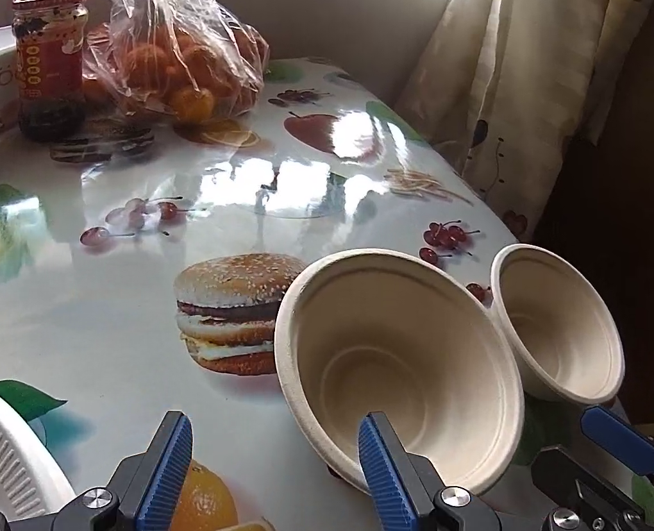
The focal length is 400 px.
- the point at [503, 420] distance from lens: 171 mm
- estimated depth of the point at [329, 190]: 330 mm
- depth of the point at [234, 458]: 160 mm
- the point at [360, 108] depth value: 465 mm
